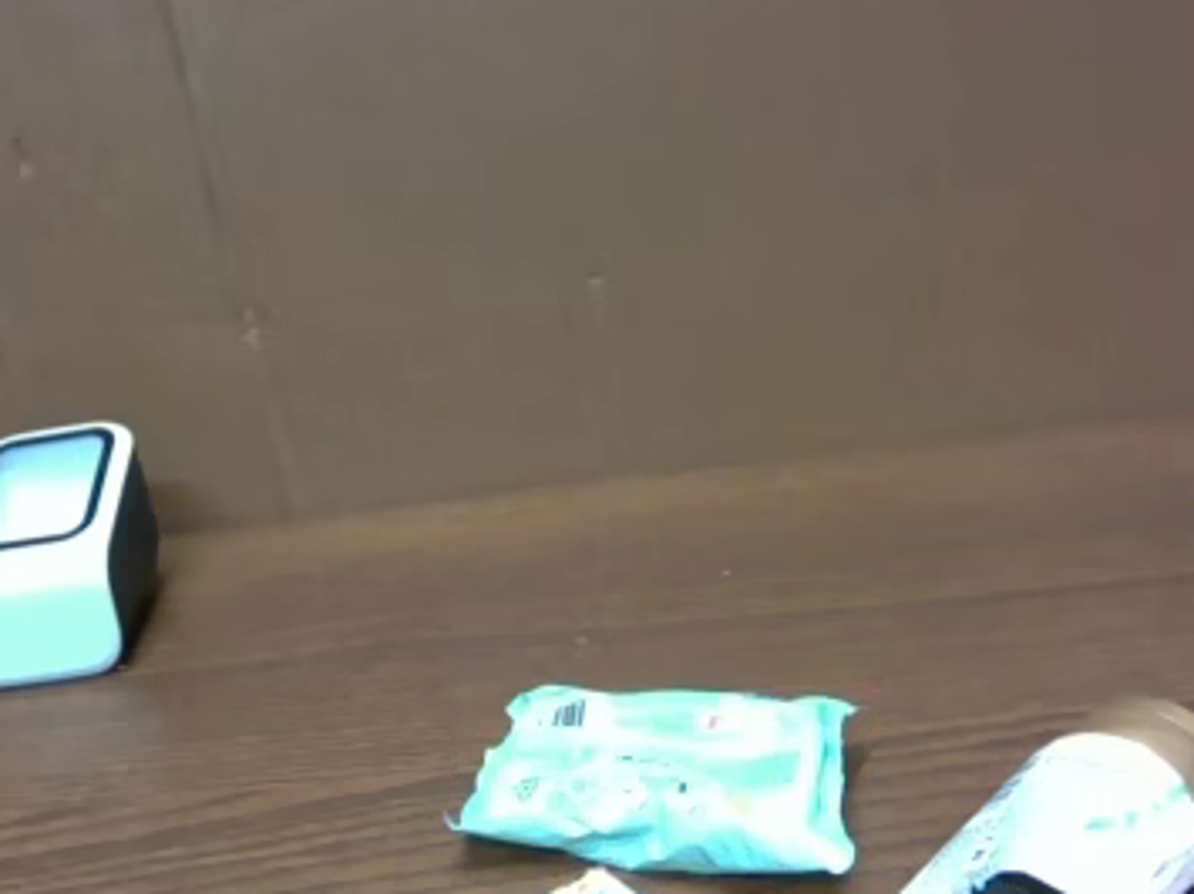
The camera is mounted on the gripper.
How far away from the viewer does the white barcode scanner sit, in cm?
It's roughly 51cm from the lens.

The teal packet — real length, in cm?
Best guess, 12cm.

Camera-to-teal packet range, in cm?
35cm, roughly.

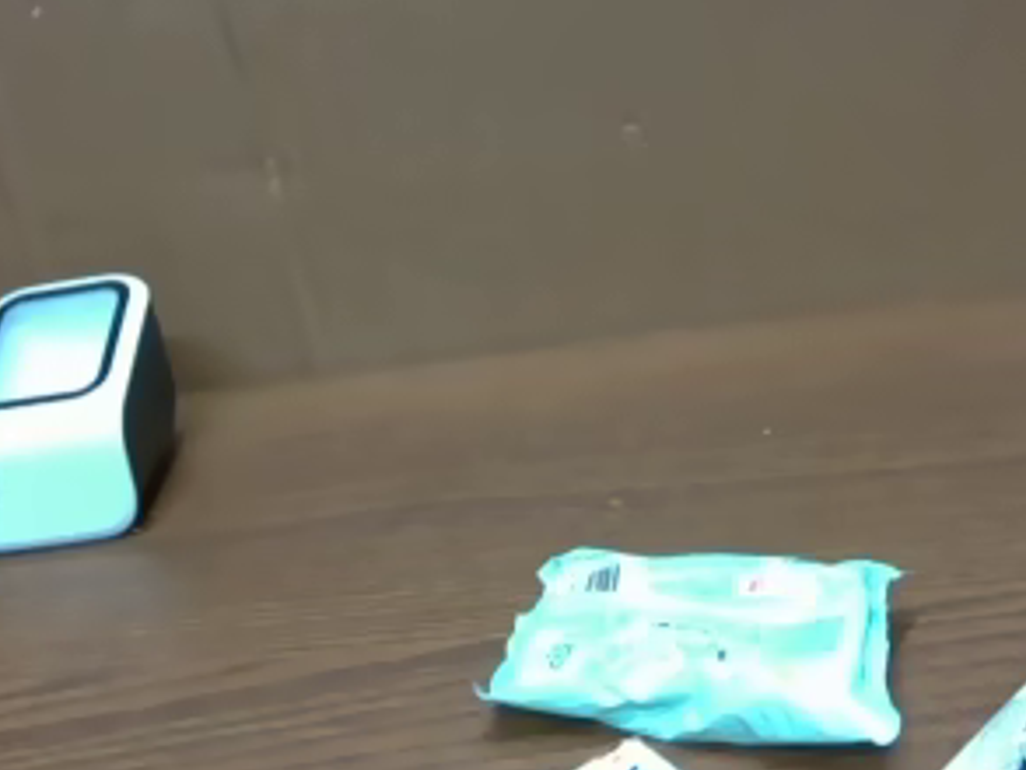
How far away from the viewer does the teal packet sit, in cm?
It's roughly 35cm from the lens.

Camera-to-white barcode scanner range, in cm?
51cm, roughly.

